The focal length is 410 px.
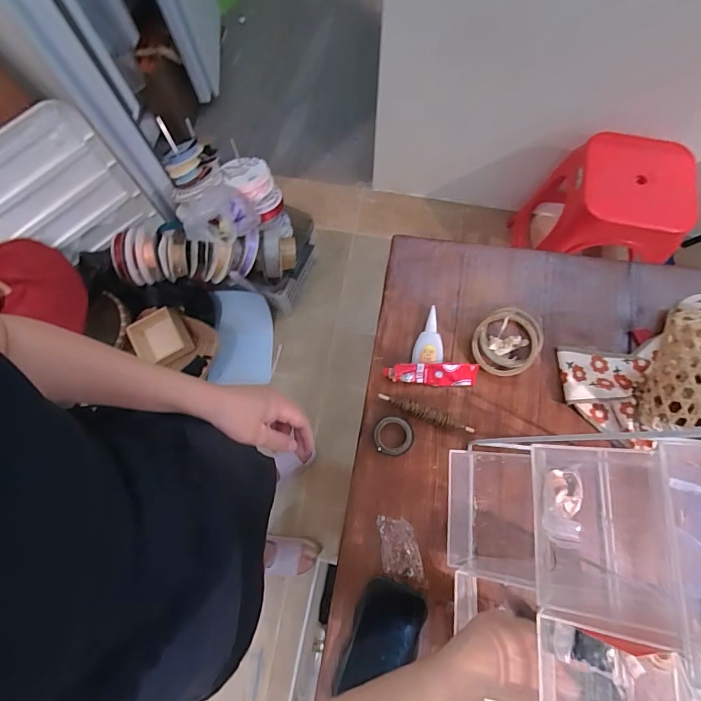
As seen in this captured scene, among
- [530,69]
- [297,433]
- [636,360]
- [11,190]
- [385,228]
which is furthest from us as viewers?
[385,228]

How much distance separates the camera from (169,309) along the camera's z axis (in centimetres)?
142.0

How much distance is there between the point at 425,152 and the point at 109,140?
102.1 cm

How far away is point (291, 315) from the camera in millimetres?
1506

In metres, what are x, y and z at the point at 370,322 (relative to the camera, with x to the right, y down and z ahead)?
(0.074, -0.104, 1.515)

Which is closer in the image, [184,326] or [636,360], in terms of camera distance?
[636,360]

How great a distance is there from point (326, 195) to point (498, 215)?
69.4cm

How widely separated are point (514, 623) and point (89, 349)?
1.719ft

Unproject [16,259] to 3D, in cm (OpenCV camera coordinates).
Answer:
(-101.8, -27.8, 125.9)

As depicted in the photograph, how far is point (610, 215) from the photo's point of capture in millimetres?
1072

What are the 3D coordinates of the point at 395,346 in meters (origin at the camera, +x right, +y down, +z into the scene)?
(0.068, -0.006, 0.617)

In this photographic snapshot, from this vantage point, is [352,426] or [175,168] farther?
[352,426]

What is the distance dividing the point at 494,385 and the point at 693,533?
0.31 meters

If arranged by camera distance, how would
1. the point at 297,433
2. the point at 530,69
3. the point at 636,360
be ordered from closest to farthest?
the point at 297,433 → the point at 636,360 → the point at 530,69

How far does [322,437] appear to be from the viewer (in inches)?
57.68

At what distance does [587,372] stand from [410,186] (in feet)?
3.99

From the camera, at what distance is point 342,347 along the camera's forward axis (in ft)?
4.98

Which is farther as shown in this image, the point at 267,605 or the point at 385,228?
the point at 385,228

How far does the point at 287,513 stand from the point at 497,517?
38.73 inches

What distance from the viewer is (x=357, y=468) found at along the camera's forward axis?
573 mm

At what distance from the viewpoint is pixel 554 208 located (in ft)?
5.02

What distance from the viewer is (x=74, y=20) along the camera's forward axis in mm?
846

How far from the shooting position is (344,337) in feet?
4.98
